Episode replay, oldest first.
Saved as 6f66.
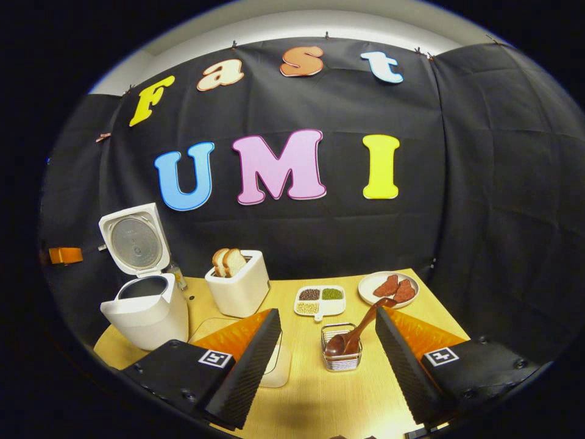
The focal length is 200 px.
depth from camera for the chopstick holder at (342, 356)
The camera is 24.9 cm from the chopstick holder at (342, 356).
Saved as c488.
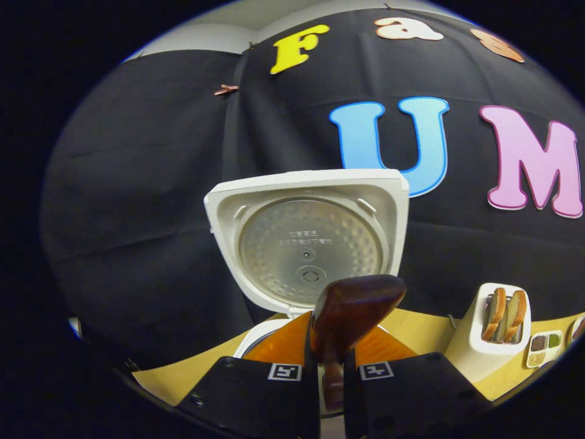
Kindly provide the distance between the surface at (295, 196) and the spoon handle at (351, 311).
I get 15.6 cm.
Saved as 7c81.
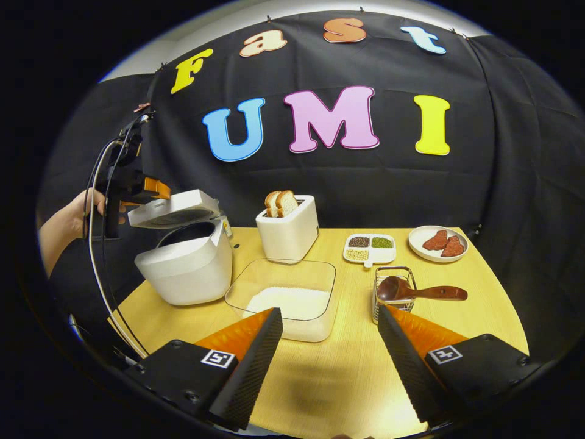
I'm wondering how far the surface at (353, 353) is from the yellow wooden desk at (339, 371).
About 4.8 cm apart.
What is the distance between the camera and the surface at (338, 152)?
About 69.4 cm from the camera.
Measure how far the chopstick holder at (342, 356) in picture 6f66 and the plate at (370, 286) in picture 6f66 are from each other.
Roughly 36.5 cm.
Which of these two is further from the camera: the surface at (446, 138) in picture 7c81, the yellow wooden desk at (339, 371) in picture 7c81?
The more distant is the surface at (446, 138) in picture 7c81.
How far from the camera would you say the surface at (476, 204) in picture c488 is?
Close to 29.5 cm.
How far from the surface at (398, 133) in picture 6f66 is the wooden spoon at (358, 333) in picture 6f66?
Estimated: 82.4 cm.
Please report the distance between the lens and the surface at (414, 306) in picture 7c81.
I'd estimate 30.8 cm.
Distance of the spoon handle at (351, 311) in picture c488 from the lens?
The spoon handle at (351, 311) in picture c488 sits about 6.0 cm away.
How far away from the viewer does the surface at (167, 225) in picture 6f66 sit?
Approximately 79.3 cm.
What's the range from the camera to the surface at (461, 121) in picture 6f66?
Looks like 52.8 cm.
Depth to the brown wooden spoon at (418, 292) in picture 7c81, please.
Approximately 24.7 cm.
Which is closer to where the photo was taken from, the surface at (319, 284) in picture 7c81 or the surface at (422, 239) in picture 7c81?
The surface at (319, 284) in picture 7c81 is closest.
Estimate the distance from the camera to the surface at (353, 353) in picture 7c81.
Close to 25.2 cm.
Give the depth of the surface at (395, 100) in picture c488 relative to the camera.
The depth is 36.1 cm.
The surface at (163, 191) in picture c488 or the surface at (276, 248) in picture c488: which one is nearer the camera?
That would be the surface at (276, 248) in picture c488.
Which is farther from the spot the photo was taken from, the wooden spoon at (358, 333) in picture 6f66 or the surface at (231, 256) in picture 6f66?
Probably the surface at (231, 256) in picture 6f66.
